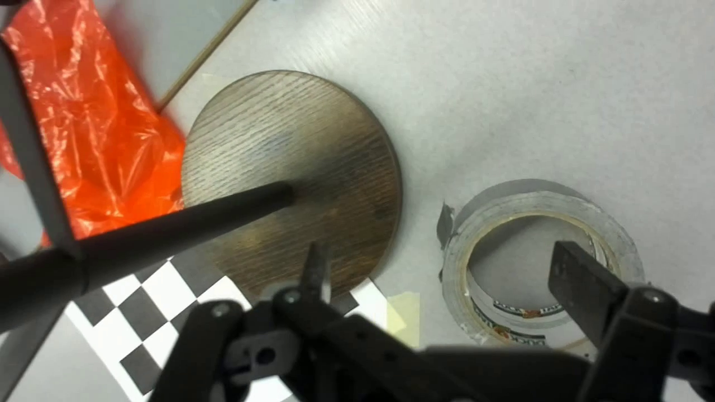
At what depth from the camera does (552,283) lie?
0.516 feet

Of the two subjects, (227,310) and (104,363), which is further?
(104,363)

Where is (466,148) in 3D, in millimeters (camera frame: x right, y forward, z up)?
(70, 264, 35)

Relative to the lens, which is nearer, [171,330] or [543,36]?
[543,36]

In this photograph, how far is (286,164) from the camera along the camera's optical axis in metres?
0.291

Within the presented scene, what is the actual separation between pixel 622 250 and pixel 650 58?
110 mm

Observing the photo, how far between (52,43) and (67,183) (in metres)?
0.106

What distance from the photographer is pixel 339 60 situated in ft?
0.904

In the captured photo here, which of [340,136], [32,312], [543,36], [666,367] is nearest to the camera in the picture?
[666,367]

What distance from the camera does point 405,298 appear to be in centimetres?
29.8

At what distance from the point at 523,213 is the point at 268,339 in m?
0.153

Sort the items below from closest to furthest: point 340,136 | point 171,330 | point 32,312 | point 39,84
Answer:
point 32,312 < point 340,136 < point 39,84 < point 171,330

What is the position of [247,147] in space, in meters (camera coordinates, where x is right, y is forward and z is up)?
(-0.080, 0.296, 0.039)

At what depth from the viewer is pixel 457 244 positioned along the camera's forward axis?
0.751 feet

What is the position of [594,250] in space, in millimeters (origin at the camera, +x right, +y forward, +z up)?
(143, 249, -29)

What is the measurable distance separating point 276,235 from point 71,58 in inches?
7.79

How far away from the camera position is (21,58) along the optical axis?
1.027 feet

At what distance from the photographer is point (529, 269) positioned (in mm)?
268

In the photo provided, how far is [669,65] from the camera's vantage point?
0.735 ft

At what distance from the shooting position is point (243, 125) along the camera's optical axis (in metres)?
0.294

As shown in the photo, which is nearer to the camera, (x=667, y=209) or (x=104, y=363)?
(x=667, y=209)

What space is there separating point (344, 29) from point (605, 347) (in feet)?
0.790

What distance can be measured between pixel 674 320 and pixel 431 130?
7.27 inches
